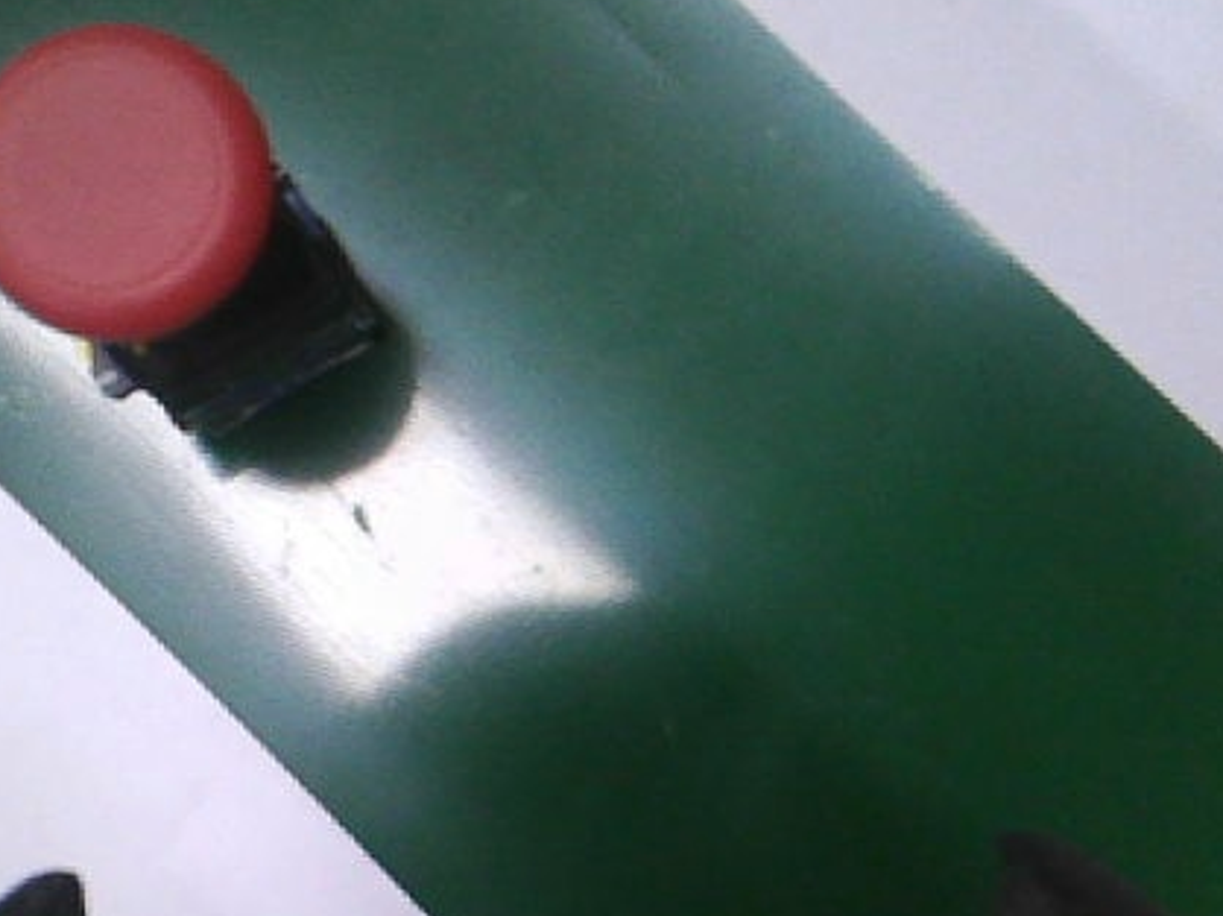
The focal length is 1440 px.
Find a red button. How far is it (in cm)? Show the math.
Pixel: (112, 153)
Edge pixels: (30, 311), (202, 53)
Apparent size = √((202 - 30)² + (311 - 53)²) = 310 px
Physical size ≈ 3.1 cm
Distance = focal length × physical size / apparent size = 1440 × 3.1 / 310 = 14.4 cm
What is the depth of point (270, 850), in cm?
31.2
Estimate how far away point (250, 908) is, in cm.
31.2
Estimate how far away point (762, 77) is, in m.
0.25
